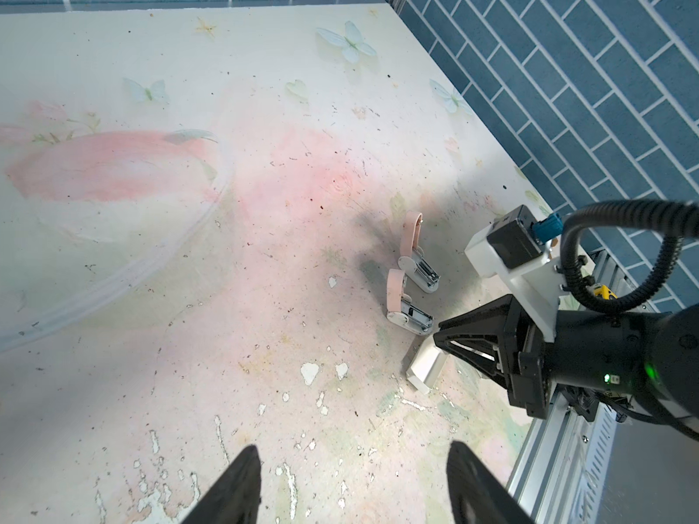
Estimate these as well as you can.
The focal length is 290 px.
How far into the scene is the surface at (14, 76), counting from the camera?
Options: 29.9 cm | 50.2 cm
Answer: 29.9 cm
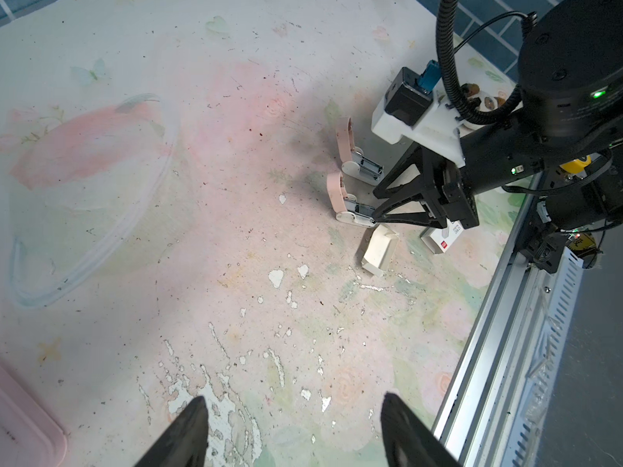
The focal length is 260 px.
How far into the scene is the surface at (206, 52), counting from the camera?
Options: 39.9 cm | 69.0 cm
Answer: 39.9 cm
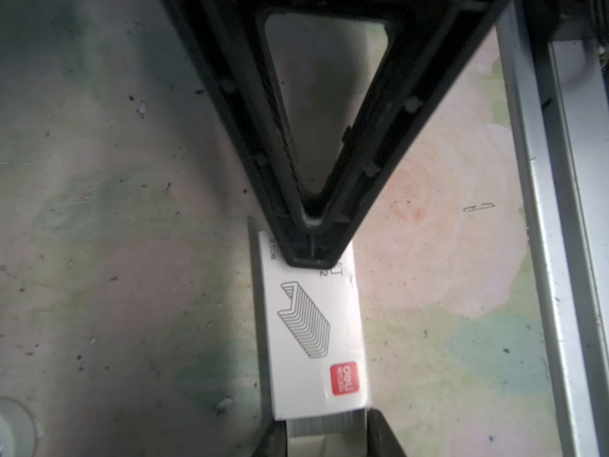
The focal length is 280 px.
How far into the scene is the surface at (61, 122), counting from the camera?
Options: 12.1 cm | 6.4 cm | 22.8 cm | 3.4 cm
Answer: 12.1 cm
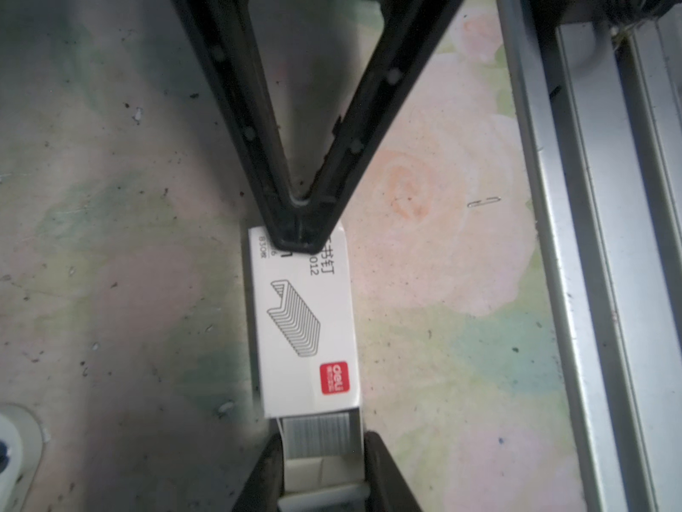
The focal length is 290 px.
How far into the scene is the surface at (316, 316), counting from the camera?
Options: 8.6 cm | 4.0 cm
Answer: 8.6 cm
